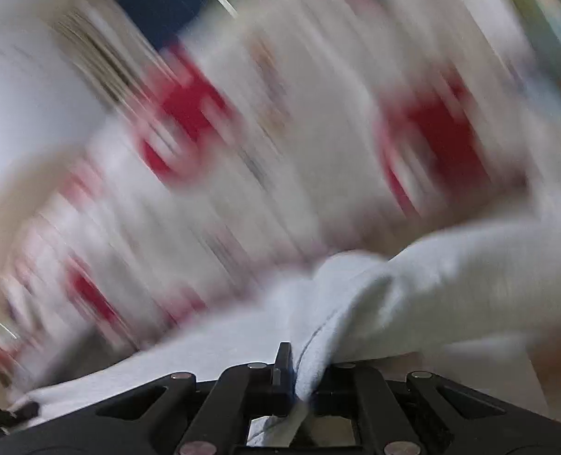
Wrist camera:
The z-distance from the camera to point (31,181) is 155.8 cm.
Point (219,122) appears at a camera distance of 60.9 cm.
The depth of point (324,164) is 59.0 cm.
